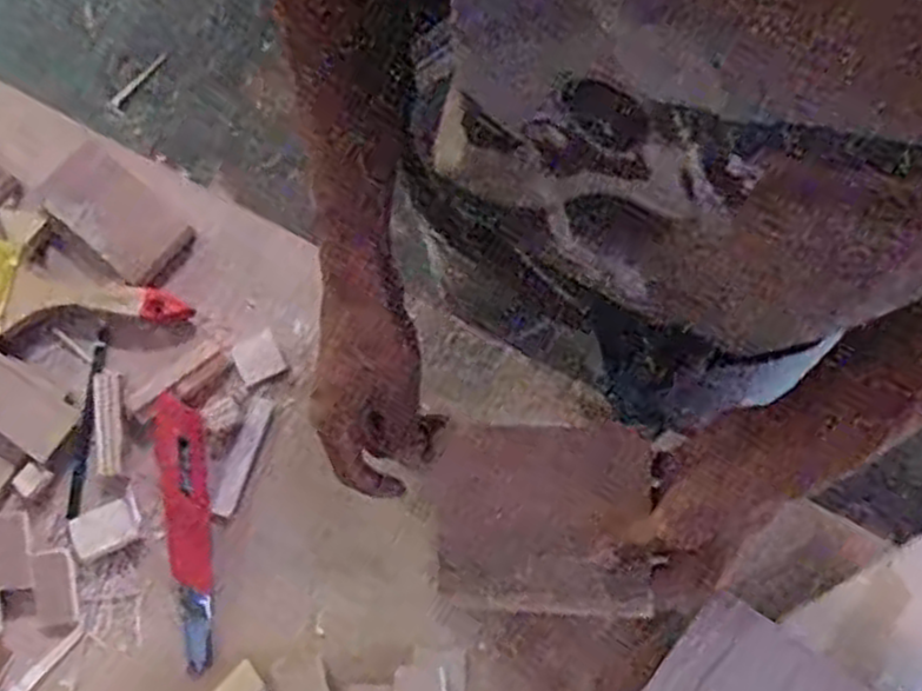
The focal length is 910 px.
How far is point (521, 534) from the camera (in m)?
0.540
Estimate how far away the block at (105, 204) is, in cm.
65.7
